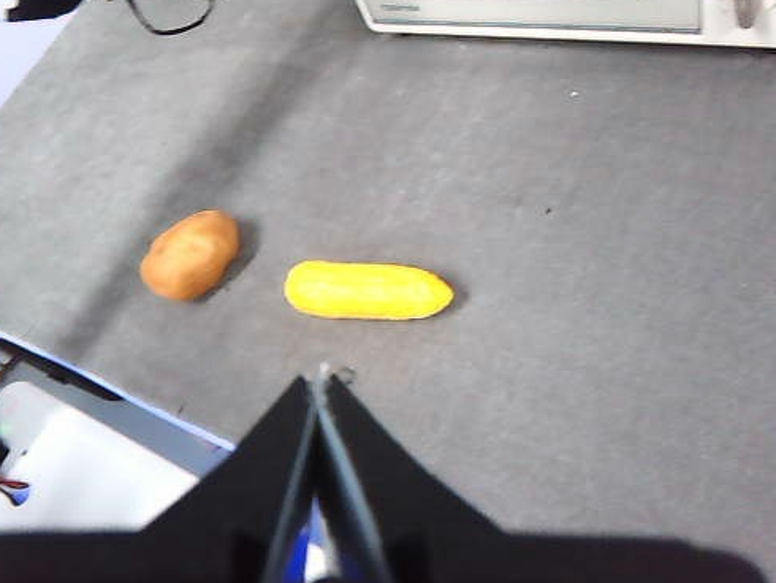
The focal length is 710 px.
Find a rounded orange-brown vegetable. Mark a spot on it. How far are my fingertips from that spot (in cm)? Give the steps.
Where the fingertips would meet: at (325, 426), depth ≈ 12.3 cm
Rounded orange-brown vegetable: at (189, 257), depth ≈ 60.7 cm
Forward = object depth - fingertip depth = 60.7 - 12.3 = 48.4 cm
Right of the fingertips ≈ -11.2 cm
Down from the fingertips ≈ -2.7 cm
Distance = √(forward² + right² + down²) = √(48.4² + (-11.2)² + (-2.7)²) = 49.8 cm
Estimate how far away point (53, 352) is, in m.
0.685
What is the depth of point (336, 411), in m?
0.112
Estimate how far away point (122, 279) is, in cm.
69.8
